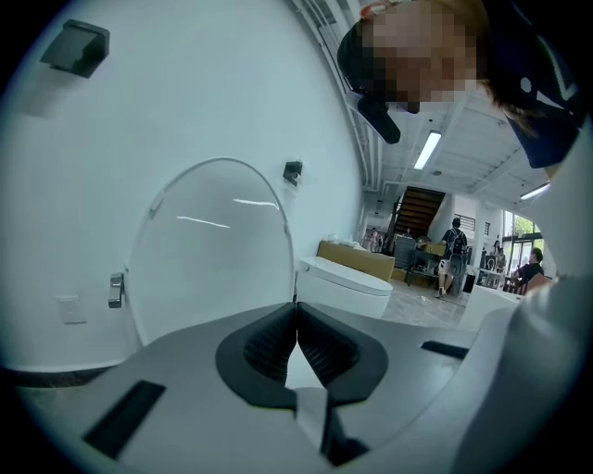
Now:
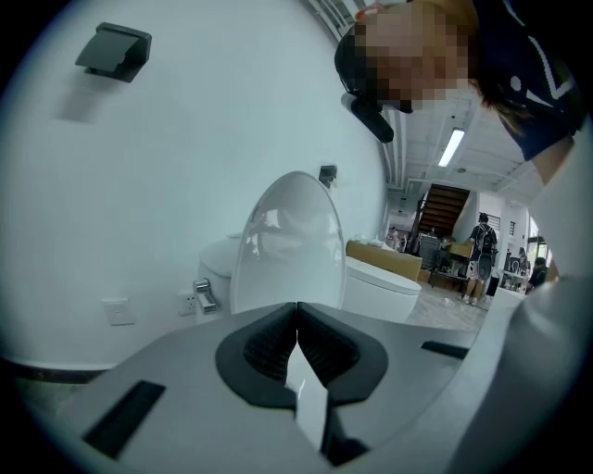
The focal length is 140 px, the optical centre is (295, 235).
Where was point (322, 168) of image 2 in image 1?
[288, 164]
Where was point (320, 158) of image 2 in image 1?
[286, 155]
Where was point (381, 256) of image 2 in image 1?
[353, 256]
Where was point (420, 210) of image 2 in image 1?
[396, 212]
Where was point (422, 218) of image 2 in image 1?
[397, 219]
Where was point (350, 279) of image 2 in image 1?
[316, 279]
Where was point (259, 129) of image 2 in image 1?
[214, 121]
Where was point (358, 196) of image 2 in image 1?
[330, 196]
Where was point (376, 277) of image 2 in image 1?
[344, 277]
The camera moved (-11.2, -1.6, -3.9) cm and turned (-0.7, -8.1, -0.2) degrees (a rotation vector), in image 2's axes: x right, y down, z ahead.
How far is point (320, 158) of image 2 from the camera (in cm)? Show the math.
Match in image 1: (286, 155)
Lens distortion: too large to triangulate
Depth by eye ≈ 87.0 cm
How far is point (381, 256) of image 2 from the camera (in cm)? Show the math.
Match in image 1: (353, 256)
Lens distortion: too large to triangulate
Depth by eye ≈ 134.0 cm
